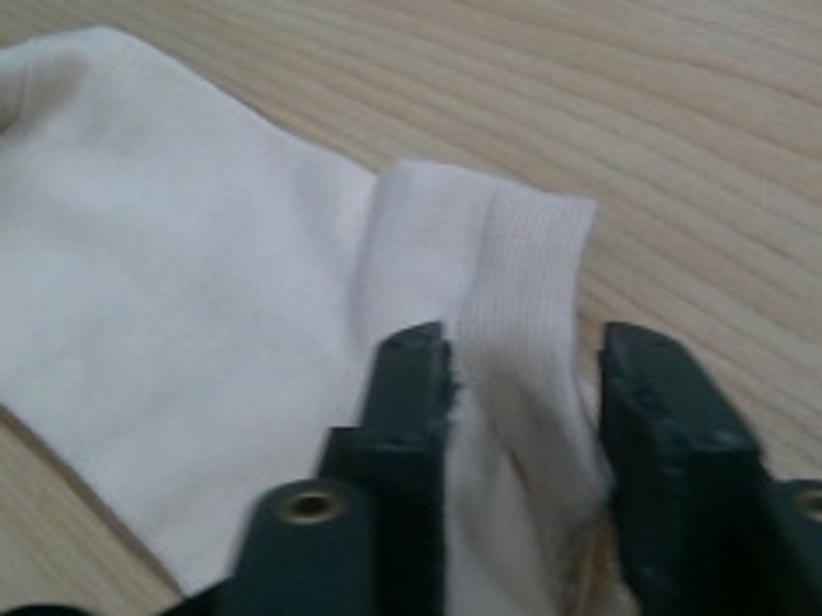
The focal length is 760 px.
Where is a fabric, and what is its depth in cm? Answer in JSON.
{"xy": [159, 267], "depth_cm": 15.3}
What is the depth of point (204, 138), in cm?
17.2
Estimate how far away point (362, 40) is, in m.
0.20
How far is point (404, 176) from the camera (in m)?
0.14
